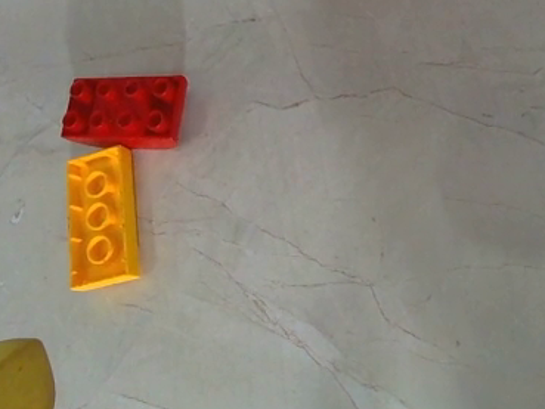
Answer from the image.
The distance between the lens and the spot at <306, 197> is 0.26 m.
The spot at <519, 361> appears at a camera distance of 0.21 m.
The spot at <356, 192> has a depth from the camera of 0.25 m.
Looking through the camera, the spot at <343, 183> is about 0.25 m away.
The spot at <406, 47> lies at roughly 0.25 m from the camera.
